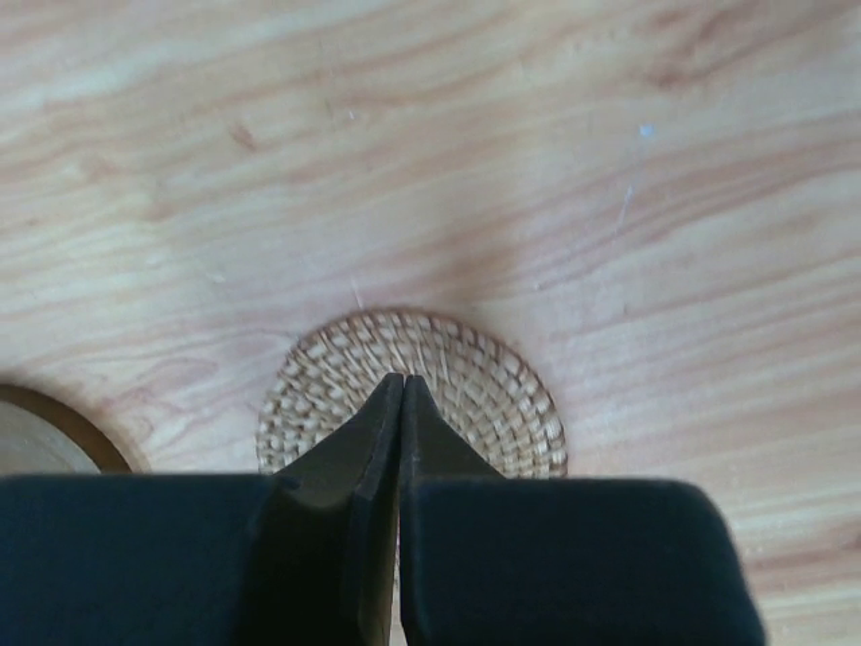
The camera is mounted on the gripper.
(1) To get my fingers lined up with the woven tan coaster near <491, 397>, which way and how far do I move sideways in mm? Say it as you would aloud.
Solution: right: twenty-eight millimetres
